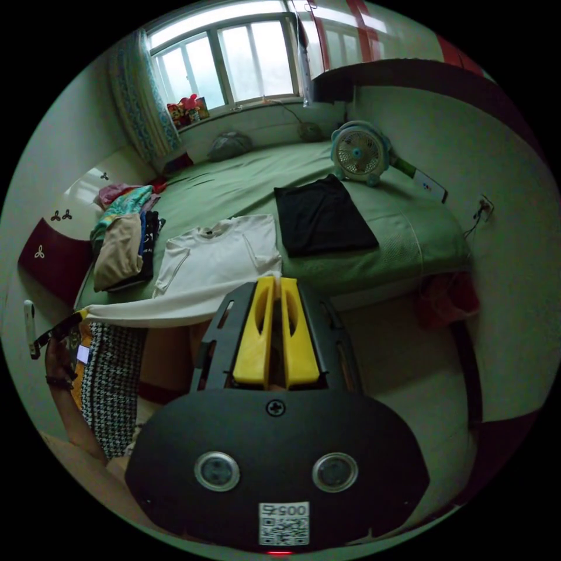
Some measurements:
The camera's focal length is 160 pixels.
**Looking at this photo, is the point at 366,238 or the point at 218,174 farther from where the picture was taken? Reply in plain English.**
I'd go with the point at 218,174.

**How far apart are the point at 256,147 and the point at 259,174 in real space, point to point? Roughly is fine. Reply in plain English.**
I'd say 93cm.

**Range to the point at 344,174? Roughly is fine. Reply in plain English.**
The depth is 74cm.

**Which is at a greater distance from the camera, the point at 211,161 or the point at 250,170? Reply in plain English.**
I'd go with the point at 211,161.

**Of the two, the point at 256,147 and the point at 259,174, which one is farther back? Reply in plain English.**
The point at 256,147 sits farther back.

